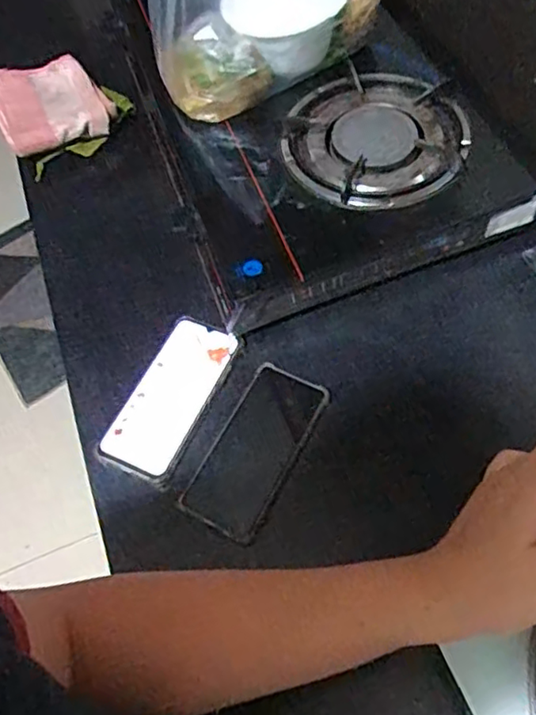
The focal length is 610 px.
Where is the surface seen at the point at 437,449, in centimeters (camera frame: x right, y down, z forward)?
(16.5, 8.8, 59.3)

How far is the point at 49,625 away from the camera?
0.357m

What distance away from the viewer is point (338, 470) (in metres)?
0.585

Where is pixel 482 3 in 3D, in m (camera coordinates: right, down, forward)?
(0.232, -0.383, 0.616)

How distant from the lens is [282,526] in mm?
569

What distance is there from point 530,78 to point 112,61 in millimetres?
589

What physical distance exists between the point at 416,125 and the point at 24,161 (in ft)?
1.697

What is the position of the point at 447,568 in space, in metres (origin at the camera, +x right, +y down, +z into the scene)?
(0.097, 0.112, 0.333)

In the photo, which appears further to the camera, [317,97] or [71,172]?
[71,172]

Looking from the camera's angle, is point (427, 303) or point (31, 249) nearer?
point (427, 303)

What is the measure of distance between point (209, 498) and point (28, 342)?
1291 millimetres

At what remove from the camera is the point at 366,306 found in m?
0.651

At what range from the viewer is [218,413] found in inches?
24.43

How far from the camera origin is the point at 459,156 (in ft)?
2.018

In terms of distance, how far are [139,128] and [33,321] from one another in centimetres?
103.3

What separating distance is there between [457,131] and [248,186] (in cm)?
29.0

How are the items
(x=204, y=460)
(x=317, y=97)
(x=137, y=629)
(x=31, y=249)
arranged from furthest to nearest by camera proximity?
(x=31, y=249)
(x=317, y=97)
(x=204, y=460)
(x=137, y=629)

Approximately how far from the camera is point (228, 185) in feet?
2.666

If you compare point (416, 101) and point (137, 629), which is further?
point (416, 101)

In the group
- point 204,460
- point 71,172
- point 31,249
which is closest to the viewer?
point 204,460

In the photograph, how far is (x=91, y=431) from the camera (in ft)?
2.035

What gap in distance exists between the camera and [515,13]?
1.963 feet

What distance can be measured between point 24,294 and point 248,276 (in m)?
1.323
